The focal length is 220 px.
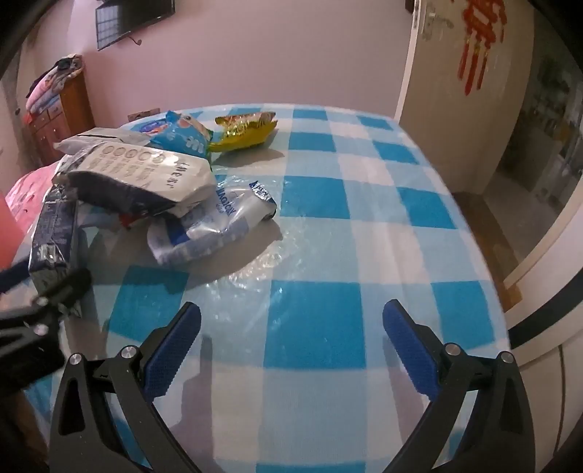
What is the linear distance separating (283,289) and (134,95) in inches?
73.17

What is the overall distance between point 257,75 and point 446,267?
137.5cm

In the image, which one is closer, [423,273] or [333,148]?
[423,273]

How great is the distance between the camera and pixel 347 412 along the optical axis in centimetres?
9.0

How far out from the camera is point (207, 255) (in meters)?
0.151

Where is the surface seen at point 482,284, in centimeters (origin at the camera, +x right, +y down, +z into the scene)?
(16.2, 3.7, 13.8)

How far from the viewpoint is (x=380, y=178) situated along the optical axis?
0.219m

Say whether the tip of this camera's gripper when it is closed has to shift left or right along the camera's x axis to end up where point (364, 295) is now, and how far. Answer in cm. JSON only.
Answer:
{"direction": "right", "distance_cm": 4.5}

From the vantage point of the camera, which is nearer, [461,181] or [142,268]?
[142,268]

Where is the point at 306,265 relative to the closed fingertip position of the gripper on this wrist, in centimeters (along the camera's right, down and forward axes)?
(0.8, -2.0, 2.0)

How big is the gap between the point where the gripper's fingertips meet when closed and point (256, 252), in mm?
47

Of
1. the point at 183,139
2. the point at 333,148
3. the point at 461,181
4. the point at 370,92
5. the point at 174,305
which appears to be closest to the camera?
the point at 174,305

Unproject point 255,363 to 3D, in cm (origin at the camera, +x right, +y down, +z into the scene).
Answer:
(-2.0, 6.6, 10.8)

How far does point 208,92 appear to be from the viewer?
1129mm

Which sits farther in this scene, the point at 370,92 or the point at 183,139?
the point at 370,92

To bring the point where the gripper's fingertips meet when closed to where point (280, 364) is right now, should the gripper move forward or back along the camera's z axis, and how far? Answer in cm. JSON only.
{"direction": "back", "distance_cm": 2.2}

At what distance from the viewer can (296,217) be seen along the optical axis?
17.6 cm

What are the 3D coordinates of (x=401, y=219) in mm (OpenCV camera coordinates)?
(95, -19, 181)

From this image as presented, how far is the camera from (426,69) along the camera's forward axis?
613mm

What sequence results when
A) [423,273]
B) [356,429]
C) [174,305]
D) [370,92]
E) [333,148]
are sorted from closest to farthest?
[356,429] < [174,305] < [423,273] < [333,148] < [370,92]

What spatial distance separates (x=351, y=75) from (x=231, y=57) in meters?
0.702

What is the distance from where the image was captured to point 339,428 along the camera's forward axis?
84mm

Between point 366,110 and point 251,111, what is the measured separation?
112.0 centimetres

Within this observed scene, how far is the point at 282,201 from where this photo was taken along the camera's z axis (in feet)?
0.619

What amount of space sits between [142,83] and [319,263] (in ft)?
5.864

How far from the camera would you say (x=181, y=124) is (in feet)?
0.643
